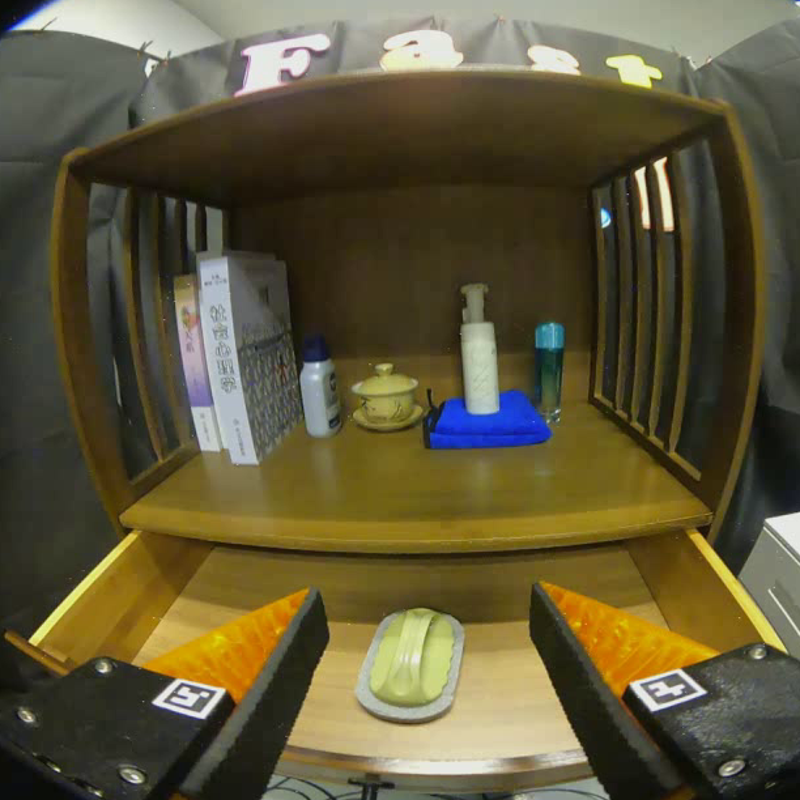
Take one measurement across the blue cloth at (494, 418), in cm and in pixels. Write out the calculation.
Actual span ≈ 12.4 cm
Opposite edges: (435, 424), (539, 415)
Apparent span = √((539 − 435)² + (424 − 415)²) = 104 px
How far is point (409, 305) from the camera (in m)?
0.58
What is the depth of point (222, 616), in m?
0.34
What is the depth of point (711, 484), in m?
0.29
